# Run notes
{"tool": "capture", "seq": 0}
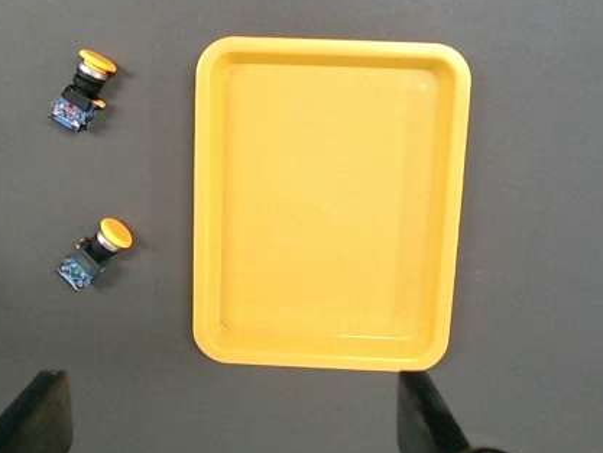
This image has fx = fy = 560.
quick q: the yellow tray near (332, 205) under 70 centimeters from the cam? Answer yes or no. yes
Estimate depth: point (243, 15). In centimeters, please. about 54.9 centimeters
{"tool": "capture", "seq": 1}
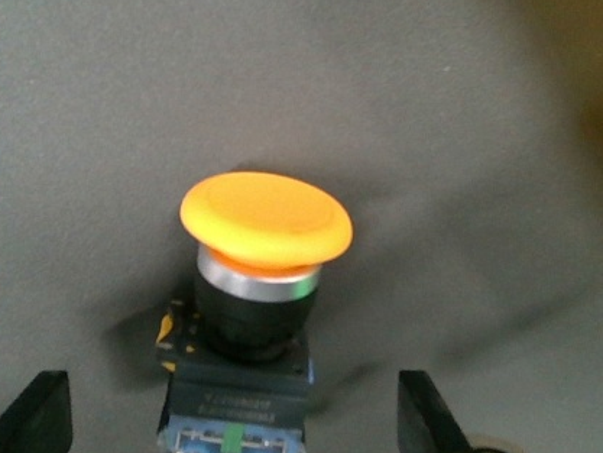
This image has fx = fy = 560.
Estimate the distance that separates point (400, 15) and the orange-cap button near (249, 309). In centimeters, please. about 7.8 centimeters
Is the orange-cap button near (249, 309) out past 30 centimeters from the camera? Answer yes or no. no
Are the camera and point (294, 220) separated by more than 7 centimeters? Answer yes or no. yes
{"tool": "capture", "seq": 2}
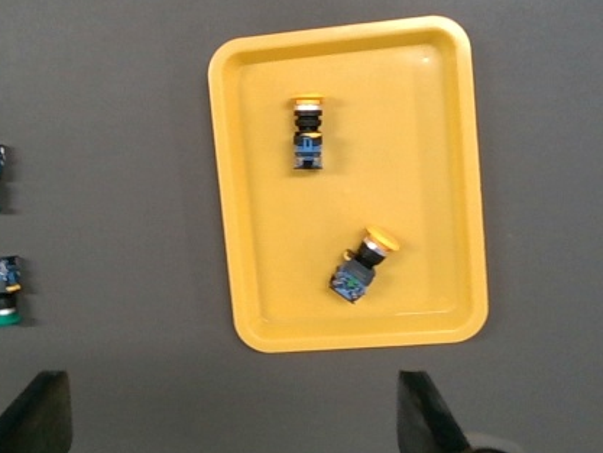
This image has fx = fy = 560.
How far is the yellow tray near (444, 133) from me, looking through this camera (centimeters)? about 59.3 centimeters
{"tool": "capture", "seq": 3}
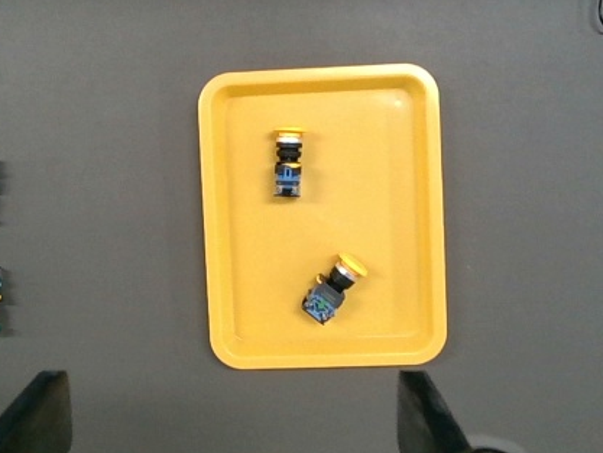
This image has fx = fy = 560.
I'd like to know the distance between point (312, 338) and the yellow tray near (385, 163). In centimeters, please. about 22.0 centimeters
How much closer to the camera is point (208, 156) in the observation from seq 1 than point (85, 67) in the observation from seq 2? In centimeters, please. 46.2 centimeters
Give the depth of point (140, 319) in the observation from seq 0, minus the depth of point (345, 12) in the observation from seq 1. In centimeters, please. 48.4 centimeters
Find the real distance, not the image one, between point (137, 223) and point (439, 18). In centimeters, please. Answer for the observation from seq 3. about 42.4 centimeters
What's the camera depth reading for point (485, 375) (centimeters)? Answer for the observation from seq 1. about 17.5 centimeters
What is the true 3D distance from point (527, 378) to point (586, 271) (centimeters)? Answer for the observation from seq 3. about 14.0 centimeters
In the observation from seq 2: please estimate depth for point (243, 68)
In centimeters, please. about 59.0 centimeters
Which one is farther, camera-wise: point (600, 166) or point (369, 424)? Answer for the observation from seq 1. point (369, 424)
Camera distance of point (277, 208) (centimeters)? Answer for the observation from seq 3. about 65.1 centimeters
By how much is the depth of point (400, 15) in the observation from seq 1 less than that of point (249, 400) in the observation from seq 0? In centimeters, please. 50.4 centimeters
